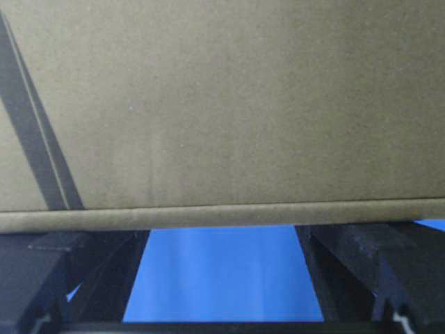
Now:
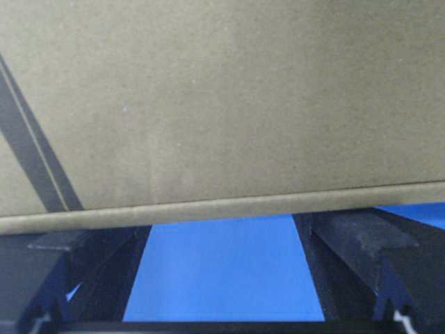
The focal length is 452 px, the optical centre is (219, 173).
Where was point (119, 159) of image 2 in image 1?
moved
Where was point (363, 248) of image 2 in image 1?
on the gripper
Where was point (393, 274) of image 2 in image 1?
on the gripper
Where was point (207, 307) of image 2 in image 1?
[203, 242]
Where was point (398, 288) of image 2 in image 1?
on the gripper
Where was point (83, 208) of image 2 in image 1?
moved
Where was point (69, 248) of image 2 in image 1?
on the gripper
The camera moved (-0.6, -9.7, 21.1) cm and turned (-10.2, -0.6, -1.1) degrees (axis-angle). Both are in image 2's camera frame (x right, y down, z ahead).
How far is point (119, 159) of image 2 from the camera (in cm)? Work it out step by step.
Match in image 1: it moved, so can't triangulate
Depth ≈ 9.5 cm
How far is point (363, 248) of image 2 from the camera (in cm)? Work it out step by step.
Match in image 1: it moves with the camera, so can't triangulate
Depth ≈ 9.3 cm
